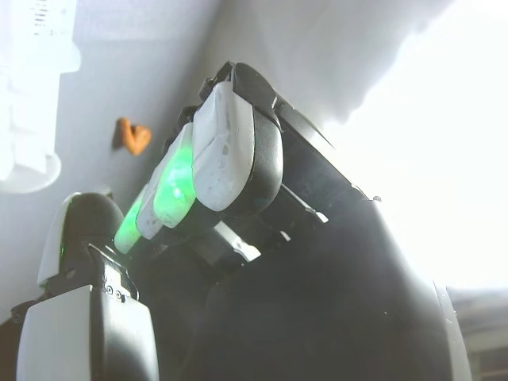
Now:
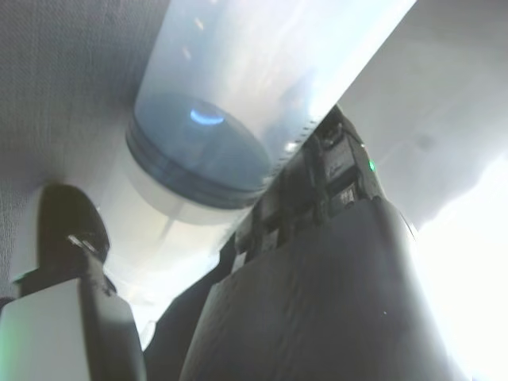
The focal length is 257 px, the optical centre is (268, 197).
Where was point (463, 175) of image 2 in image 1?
[382, 50]
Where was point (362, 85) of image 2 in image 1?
out of view
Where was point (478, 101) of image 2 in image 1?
out of view
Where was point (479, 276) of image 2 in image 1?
[405, 160]
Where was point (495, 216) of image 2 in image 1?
[415, 93]
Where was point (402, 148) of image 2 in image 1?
[323, 24]
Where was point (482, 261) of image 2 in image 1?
[406, 143]
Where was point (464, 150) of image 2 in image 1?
[381, 21]
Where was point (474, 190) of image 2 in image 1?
[394, 66]
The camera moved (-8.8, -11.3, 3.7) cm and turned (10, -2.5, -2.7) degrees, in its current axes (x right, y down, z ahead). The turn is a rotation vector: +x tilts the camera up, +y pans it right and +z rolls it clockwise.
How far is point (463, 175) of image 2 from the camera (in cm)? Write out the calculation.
Same point in image 1: (382, 50)
Lens distortion: small
Without the rotation = (382, 50) rotated by (-10, 2.5, 2.7) degrees = (392, 108)
Disparity in x = 392 - 463 = -71 px
Pixels from centre = 392 - 268 = 124 px
Depth = (focal length · move right - pixels from centre · move ahead) / disparity = (257 · (-8.8) - 124 · 3.7) / (-71) = (-2261.6 - 458.8) / (-71) = -2720.4 / (-71) = 38.3 cm
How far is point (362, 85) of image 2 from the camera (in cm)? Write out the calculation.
Same point in image 1: out of view, so can't triangulate
Depth ≈ 36.3 cm
